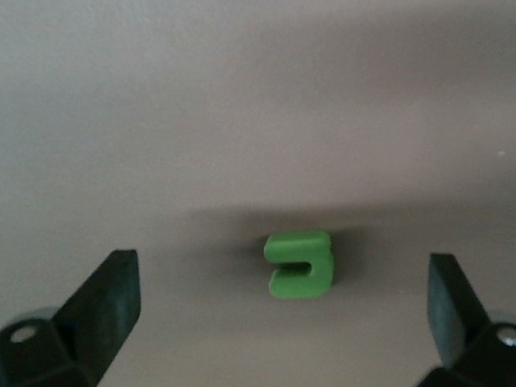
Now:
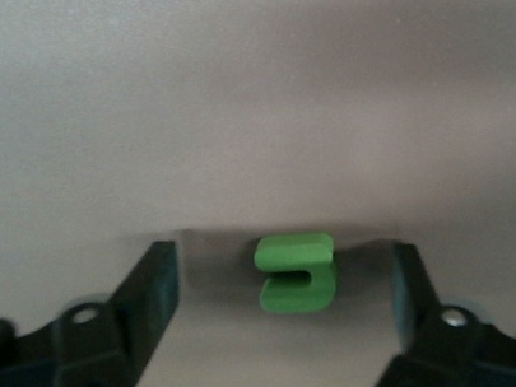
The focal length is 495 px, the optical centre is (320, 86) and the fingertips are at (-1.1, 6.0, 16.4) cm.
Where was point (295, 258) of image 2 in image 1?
[299, 252]
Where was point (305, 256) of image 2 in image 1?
[307, 250]
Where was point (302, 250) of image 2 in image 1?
[305, 245]
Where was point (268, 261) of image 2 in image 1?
[275, 254]
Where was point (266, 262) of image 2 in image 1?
[274, 255]
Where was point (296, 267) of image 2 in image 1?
[299, 259]
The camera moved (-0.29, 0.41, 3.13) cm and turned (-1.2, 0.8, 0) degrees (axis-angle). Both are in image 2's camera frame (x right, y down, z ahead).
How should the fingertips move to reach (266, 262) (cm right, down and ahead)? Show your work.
Match in image 1: (274, 255)
Lens distortion: small, but the shift is too small to rely on once the turn is undone
Estimated depth ≈ 15.0 cm
Right of the camera = (x − centre x) × depth ÷ focal length = (266 − 320) × 15.0 ÷ 495 = -1.6 cm
Down from the camera = (y − centre y) × depth ÷ focal length = (262 − 86) × 15.0 ÷ 495 = 5.3 cm
Offset = (right, down, depth) − fingertips = (-1.6, 5.3, 15.0) − (-1.1, 6.0, 16.4) = (-0.5, -0.7, -1.4) cm
Between the fingers? yes
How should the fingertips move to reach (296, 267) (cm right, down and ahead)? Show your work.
Match in image 1: (299, 259)
Lens distortion: small
Without the rotation = (299, 259) rotated by (1.2, -0.8, 0) degrees = (292, 248)
Parallax in y = 248 − 267 = -19 px
Pixels from centre = 248 − 86 = 162 px
Depth = (focal length × move down − pixels from centre × move ahead) ÷ parallax = (495 × 0.41 − 162 × 3.13) ÷ (-19) = (202.95 − 507.06) ÷ (-19) = -304.11 ÷ (-19) = 16.0 cm
Right of the camera = (x − centre x) × depth ÷ focal length = (296 − 320) × 16.0 ÷ 495 = -0.8 cm
Down from the camera = (y − centre y) × depth ÷ focal length = (267 − 86) × 16.0 ÷ 495 = 5.9 cm
Offset = (right, down, depth) − fingertips = (-0.8, 5.9, 16.0) − (-1.1, 6.0, 16.4) = (0.3, -0.1, -0.4) cm
Between the fingers? yes
